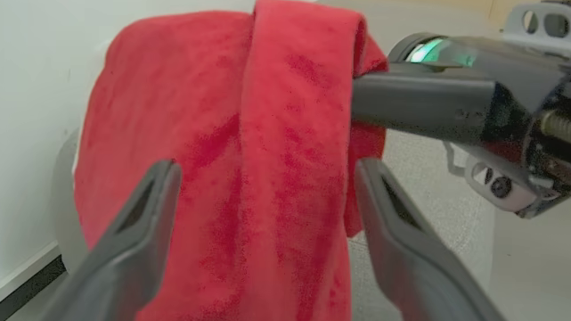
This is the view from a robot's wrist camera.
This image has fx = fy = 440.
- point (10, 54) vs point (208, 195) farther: Point (10, 54).
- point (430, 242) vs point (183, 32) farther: Point (183, 32).
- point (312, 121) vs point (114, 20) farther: Point (114, 20).
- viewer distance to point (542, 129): 154 mm.
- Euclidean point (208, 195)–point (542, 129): 116 mm.
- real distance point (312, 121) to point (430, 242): 51 mm.
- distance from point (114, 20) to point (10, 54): 212 mm.
